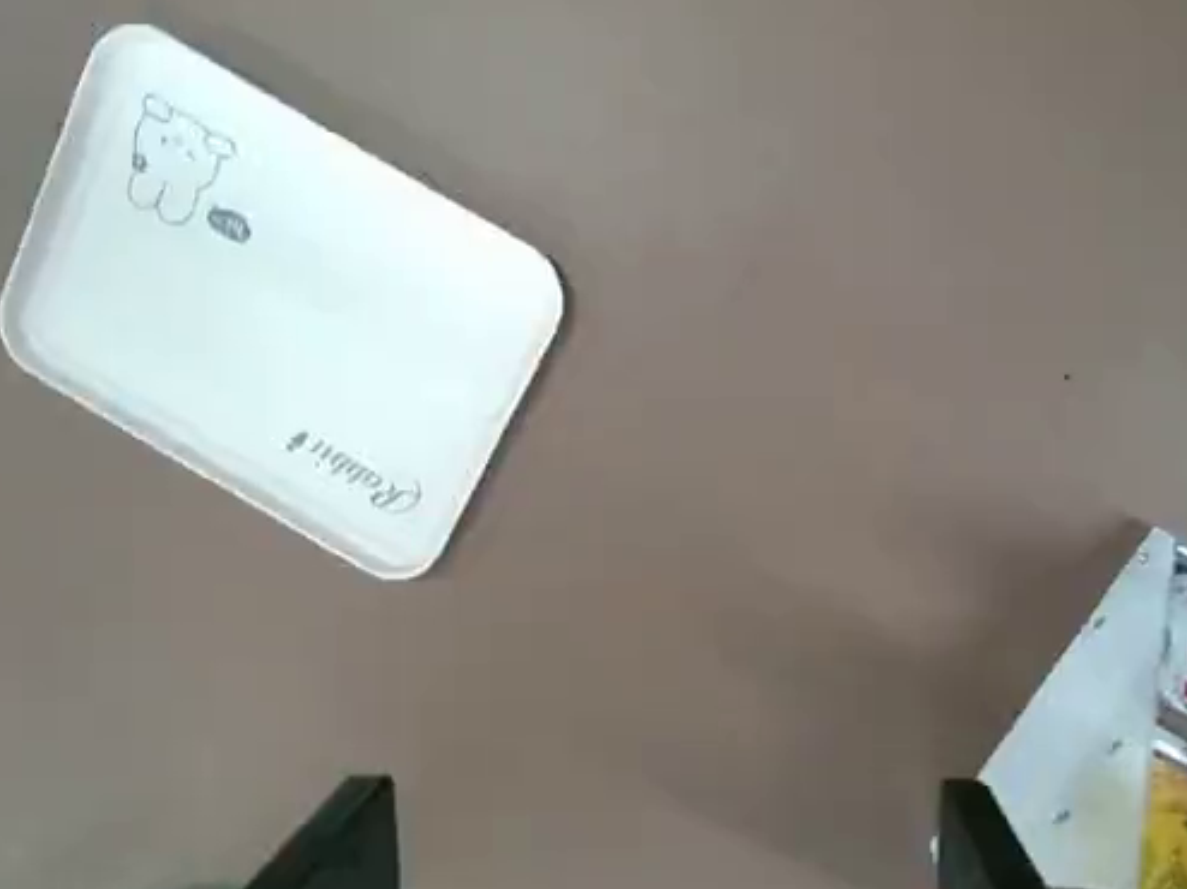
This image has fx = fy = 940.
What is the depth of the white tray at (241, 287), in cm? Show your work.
Actual span ≈ 31.3 cm
Opposite edges: (46, 174), (498, 438)
Span in pixels = √((498 − 46)² + (438 − 174)²) = 523 px
Distance from the camera = focal length × actual span / span in pixels = 940 × 31.3 / 523 = 56.3 cm
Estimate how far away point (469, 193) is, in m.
0.530
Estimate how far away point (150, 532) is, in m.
0.589
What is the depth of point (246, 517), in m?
0.580
